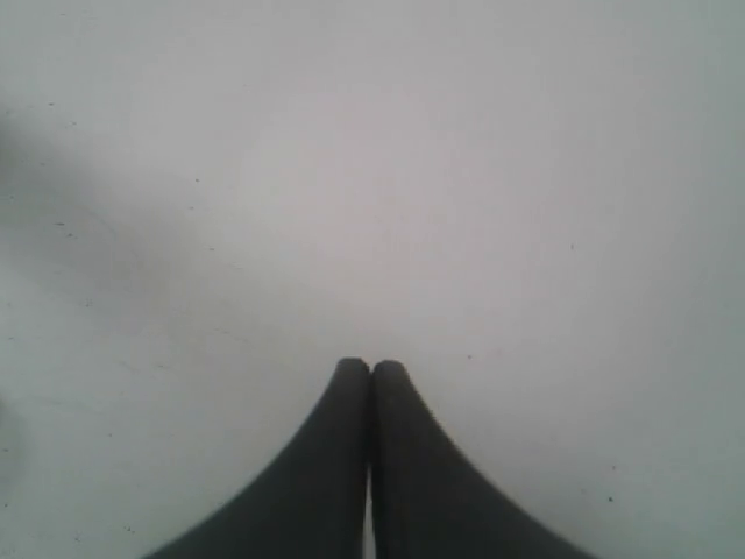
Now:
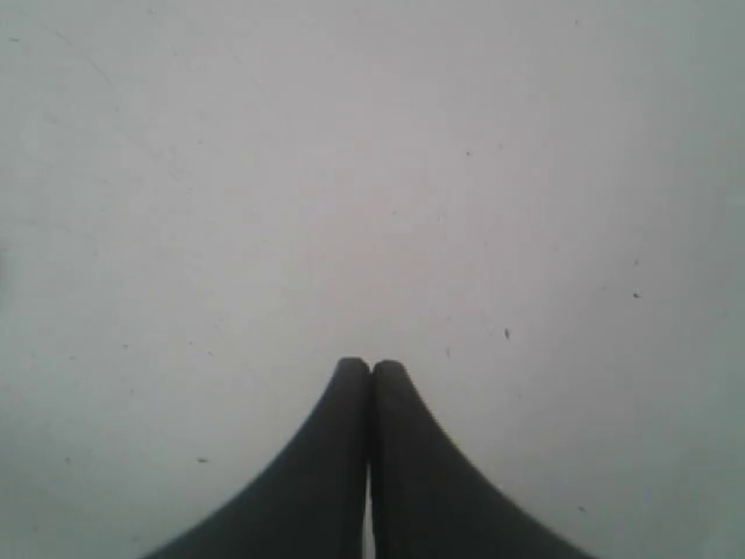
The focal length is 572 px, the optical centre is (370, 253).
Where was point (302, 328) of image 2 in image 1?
hidden
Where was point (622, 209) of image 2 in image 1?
[623, 425]
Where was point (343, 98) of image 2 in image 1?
[380, 304]
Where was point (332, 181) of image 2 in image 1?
hidden
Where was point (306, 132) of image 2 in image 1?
[342, 333]
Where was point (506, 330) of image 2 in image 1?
hidden
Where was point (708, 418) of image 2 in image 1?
out of view
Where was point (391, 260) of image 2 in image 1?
hidden
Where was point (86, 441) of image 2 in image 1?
out of view
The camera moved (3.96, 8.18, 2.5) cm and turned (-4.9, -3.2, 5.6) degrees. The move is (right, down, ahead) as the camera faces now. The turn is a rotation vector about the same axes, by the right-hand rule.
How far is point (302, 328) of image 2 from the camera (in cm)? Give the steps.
Same point in image 1: hidden, so can't triangulate
Estimated depth: about 30.6 cm
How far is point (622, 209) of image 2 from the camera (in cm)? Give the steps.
Same point in image 1: (623, 425)
Lens distortion: small
With the camera's turn undone = (623, 425) rotated by (4.9, 3.2, -5.6) degrees = (670, 350)
Shift in y = 350 - 209 = 141 px
Pixels from centre = 350 - 253 = 97 px
Depth = (focal length * move down - pixels from centre * move ahead) / shift = (572 * 8.18 - 97 * 2.5) / 141 = (4678.96 - 242.5) / 141 = 4436.46 / 141 = 31.5 cm
